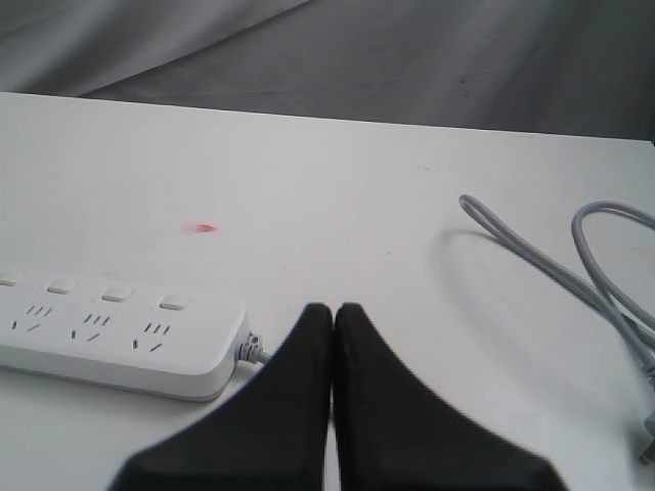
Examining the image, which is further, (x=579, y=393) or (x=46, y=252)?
(x=46, y=252)

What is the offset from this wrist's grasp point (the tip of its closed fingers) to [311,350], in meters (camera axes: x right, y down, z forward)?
(-0.004, -0.011, -0.028)

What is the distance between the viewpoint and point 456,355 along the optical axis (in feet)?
1.144

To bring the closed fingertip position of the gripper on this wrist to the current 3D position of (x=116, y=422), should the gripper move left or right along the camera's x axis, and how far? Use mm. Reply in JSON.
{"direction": "left", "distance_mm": 126}

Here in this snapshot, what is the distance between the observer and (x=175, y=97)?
1.285 metres

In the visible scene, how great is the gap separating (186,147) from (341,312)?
0.547 meters

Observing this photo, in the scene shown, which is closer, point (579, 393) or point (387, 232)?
point (579, 393)

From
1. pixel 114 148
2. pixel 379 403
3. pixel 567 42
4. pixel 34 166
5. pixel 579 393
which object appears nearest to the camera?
pixel 379 403

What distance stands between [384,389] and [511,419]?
26.7 centimetres

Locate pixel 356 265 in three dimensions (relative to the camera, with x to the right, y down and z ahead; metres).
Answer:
(0.026, 0.035, 0.430)

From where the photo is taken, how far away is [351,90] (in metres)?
1.224

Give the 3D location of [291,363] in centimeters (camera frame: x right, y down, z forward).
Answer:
(-0.6, 2.4, 8.7)

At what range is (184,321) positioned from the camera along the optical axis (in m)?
0.329

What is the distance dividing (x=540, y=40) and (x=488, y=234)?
825 millimetres

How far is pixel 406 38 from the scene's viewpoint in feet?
3.765

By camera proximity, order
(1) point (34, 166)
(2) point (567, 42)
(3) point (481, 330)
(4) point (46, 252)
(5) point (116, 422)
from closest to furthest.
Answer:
(5) point (116, 422) → (3) point (481, 330) → (4) point (46, 252) → (1) point (34, 166) → (2) point (567, 42)

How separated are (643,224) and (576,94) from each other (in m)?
0.779

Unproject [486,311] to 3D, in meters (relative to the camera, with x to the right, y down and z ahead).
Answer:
(0.122, 0.067, 0.386)

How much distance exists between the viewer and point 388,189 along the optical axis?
1.769ft

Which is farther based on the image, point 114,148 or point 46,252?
point 114,148

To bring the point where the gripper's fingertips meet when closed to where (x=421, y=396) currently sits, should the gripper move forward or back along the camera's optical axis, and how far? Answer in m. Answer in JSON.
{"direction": "back", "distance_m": 0.044}

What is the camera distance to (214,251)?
0.444 m

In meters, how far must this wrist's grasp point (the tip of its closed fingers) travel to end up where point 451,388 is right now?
0.231

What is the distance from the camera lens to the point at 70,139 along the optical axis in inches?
25.03

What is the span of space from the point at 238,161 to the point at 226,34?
2.319ft

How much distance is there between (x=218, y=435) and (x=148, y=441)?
10.45 inches

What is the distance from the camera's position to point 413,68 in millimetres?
1181
